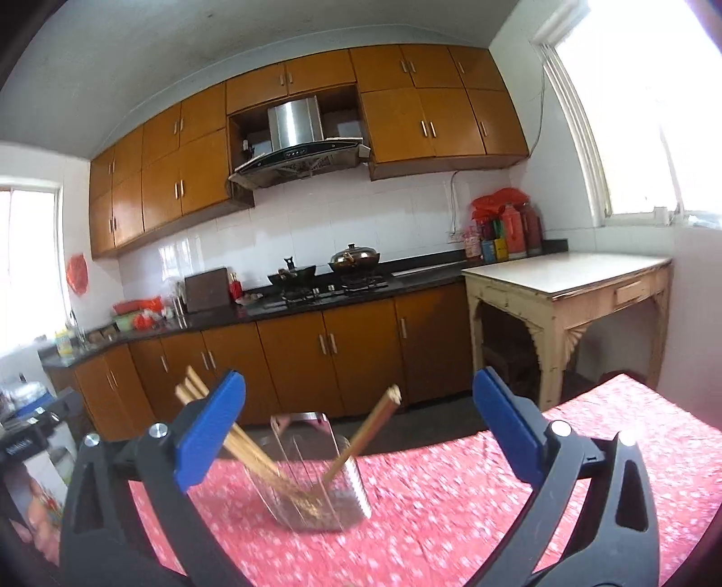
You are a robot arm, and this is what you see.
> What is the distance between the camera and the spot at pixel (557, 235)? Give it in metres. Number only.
1.44
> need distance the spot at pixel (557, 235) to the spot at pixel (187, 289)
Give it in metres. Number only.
2.72
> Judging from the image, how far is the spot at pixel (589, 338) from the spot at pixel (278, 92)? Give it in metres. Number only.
2.53
